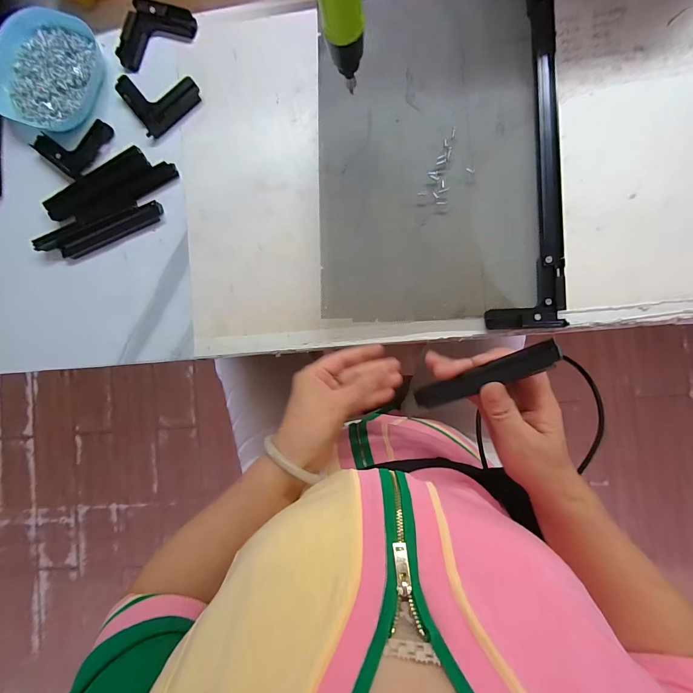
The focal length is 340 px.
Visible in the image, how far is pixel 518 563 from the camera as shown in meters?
0.225

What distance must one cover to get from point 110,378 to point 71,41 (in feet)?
3.410

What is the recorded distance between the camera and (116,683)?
0.774 ft

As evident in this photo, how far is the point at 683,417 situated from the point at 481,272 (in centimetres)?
110.8

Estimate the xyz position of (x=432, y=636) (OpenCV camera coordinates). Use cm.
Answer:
(4.9, 16.4, 19.3)

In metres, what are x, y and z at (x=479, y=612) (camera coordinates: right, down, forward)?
(0.077, 0.155, 0.199)

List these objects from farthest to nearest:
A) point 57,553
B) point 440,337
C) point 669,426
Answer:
point 57,553, point 669,426, point 440,337

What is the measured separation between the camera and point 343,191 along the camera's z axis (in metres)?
0.371

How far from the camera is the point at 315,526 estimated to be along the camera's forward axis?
0.784 feet

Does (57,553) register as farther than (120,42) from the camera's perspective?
Yes

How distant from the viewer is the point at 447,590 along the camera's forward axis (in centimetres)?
20.8

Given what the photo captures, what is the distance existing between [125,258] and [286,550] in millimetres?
370

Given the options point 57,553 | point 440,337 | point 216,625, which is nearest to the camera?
point 216,625

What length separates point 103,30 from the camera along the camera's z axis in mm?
405

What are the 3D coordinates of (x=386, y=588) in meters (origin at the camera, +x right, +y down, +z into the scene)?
(0.024, 0.148, 0.210)

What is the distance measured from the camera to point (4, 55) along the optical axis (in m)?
0.402

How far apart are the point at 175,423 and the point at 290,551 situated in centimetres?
106.4

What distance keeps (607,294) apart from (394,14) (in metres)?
0.376

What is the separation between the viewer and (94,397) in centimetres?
118.0

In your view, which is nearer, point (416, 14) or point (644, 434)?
point (416, 14)

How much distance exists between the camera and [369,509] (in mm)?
245

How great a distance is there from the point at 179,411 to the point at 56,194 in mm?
918

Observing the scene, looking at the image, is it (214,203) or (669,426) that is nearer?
(214,203)
